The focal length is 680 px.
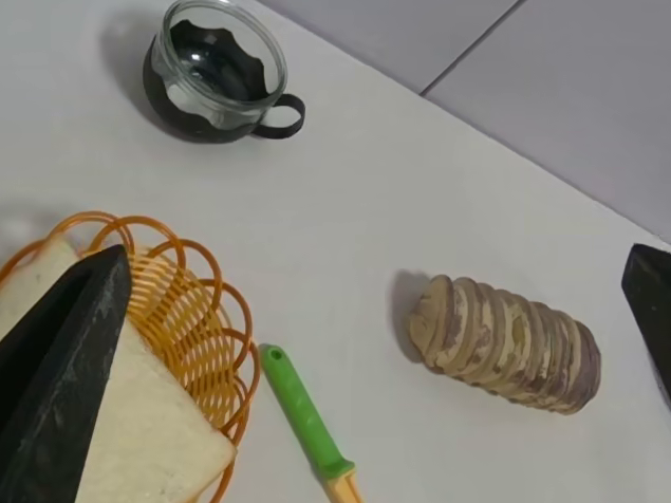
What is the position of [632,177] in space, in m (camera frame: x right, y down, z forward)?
(0.263, -0.066, 0.611)

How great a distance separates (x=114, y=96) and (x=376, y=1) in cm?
20.8

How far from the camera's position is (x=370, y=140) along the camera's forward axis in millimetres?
498

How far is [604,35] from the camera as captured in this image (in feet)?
1.631

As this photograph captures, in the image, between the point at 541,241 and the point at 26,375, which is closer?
the point at 26,375

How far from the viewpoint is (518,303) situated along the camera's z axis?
17.31 inches

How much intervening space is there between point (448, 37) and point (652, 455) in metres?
0.352

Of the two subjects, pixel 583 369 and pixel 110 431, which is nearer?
pixel 110 431

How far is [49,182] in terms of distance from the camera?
1.127 ft

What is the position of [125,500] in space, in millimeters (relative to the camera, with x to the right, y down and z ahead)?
(-72, 86, 229)

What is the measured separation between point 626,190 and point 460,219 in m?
0.207

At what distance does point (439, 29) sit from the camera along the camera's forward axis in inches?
20.05

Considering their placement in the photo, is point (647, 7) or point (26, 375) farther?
point (647, 7)

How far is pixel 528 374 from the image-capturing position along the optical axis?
42.6 cm

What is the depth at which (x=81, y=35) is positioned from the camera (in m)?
0.398

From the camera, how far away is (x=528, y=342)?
42.9cm

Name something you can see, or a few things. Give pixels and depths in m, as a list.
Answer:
- basket (184,310): 0.319 m
- bread (141,468): 0.238 m

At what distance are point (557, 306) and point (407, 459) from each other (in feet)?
0.694
